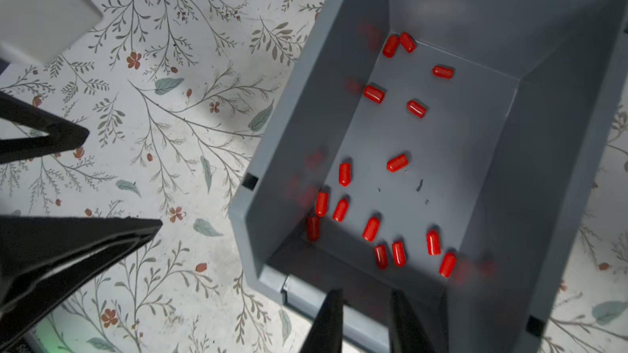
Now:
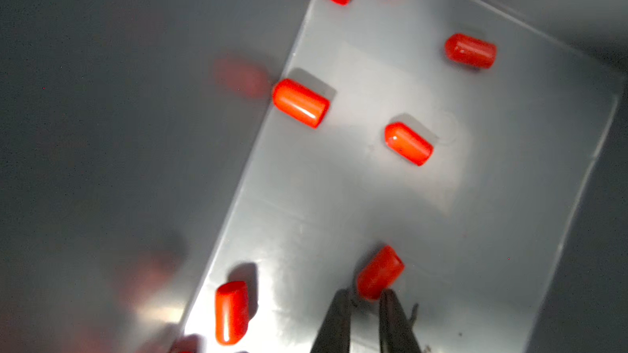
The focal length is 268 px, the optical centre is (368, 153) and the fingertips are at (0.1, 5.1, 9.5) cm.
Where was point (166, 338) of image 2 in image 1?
[318, 186]
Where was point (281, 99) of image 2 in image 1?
[366, 92]
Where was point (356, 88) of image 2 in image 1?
[395, 88]
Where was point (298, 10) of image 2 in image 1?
[372, 61]
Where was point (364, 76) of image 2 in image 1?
[398, 83]
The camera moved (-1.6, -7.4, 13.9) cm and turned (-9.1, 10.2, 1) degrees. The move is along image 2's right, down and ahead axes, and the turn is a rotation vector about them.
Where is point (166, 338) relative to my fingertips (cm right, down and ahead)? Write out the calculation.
In image 1: (318, 186)
Lens distortion: small
With the camera's turn undone = (318, 186) rotated by (9.1, -10.2, -1) degrees = (267, 145)
Shift in y = 145 - 338 = -193 px
Pixels from centre = 145 - 153 = -8 px
Depth = (focal length * move down - pixels from centre * move ahead) / shift = (268 * (-7.4) - (-8) * 13.9) / (-193) = (-1983.2 - (-111.2)) / (-193) = -1872 / (-193) = 9.7 cm
Right of the camera ≈ -7.3 cm
Down from the camera ≈ 6.3 cm
From the fingertips = (right, down, depth) - fingertips = (-7.3, 6.3, 9.7) - (0.1, 5.1, 9.5) = (-7.4, 1.2, 0.2) cm
Would the fingertips close on that exact spot? no
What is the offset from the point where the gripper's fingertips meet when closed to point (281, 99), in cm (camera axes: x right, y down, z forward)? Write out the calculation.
In image 1: (366, 92)
Lens distortion: small, but non-square pixels can throw off triangulation
Depth by eye ≈ 9.2 cm
Right of the camera ≈ -3.0 cm
Down from the camera ≈ -1.7 cm
From the fingertips = (right, down, depth) - fingertips = (-3.0, -1.7, 9.2) - (0.1, 5.1, 9.5) = (-3.1, -6.8, -0.3) cm
Would the fingertips close on that exact spot? no
